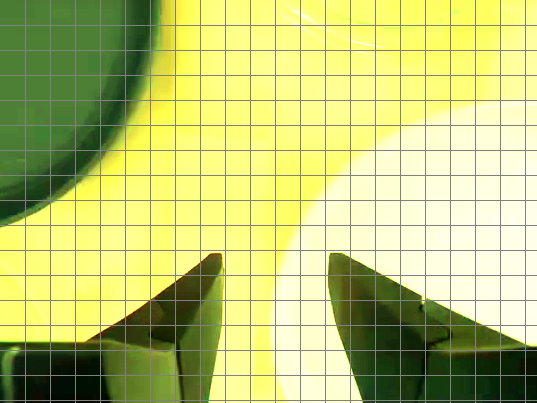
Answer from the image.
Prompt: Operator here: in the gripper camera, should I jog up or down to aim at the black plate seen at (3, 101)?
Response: up

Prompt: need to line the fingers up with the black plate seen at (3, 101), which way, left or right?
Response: left

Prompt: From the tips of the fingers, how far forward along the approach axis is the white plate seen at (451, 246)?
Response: 5.4 centimetres

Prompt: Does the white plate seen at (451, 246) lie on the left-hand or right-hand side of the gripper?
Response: right

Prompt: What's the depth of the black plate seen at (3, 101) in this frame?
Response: 15.3 centimetres

